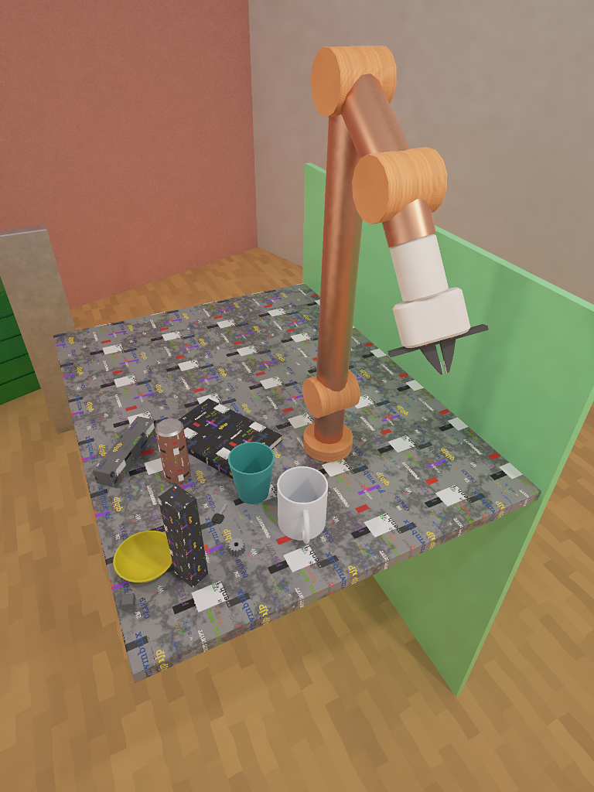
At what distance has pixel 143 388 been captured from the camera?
1309 mm

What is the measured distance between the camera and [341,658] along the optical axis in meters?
1.691

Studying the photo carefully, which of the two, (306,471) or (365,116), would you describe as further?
(306,471)

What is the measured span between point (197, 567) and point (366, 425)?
0.522m

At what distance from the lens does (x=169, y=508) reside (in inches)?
30.09

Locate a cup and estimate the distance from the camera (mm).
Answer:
[251,462], 1036 mm

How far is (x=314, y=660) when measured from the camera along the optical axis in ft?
5.526

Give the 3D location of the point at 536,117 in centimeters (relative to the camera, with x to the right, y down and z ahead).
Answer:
(114.2, -133.0, 247.8)

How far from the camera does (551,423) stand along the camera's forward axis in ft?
3.215

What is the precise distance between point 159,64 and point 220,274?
54.96 inches

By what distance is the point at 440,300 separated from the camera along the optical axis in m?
0.668

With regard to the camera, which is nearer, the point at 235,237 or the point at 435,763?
the point at 435,763

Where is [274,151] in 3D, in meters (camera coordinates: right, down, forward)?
(-0.163, -1.809, 3.839)

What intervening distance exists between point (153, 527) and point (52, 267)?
154.8 cm

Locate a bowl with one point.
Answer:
[143, 557]

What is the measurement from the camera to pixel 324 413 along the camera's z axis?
1025 millimetres

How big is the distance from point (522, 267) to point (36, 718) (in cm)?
290.3

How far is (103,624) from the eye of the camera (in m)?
1.775

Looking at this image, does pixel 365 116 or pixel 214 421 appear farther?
pixel 214 421
